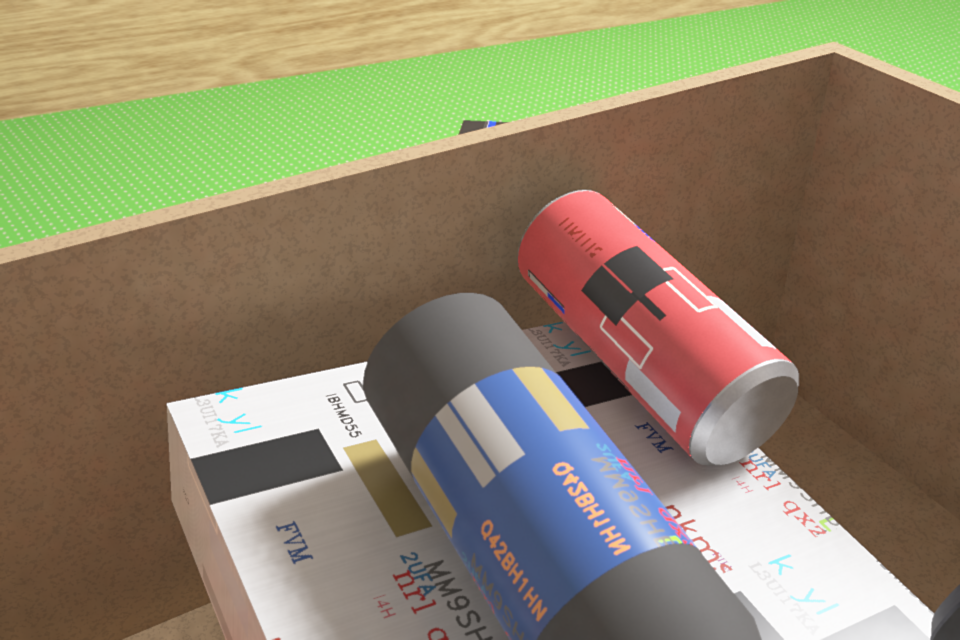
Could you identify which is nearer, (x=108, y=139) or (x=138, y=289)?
(x=138, y=289)

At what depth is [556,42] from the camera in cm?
380.5

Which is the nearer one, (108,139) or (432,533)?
(432,533)

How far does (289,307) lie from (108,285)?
0.078m

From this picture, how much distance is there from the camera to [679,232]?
0.525 meters

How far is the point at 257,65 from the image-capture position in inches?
136.84

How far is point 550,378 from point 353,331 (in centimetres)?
15.9

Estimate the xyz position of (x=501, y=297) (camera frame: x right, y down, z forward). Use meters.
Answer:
(0.011, -0.011, 0.484)

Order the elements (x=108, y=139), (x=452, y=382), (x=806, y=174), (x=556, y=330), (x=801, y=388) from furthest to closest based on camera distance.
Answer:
(x=108, y=139), (x=801, y=388), (x=806, y=174), (x=556, y=330), (x=452, y=382)

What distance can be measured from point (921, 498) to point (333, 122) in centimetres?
286.9

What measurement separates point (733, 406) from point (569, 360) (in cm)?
9.5

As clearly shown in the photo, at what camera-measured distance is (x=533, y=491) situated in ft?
0.900

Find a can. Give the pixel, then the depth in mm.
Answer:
(658,329), 378 mm

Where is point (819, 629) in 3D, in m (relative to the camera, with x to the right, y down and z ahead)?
(0.114, 0.104, 0.325)

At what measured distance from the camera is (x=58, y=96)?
128.96 inches

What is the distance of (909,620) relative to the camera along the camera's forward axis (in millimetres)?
334

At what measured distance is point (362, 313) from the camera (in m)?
0.445

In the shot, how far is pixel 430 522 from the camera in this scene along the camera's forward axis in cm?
34.0
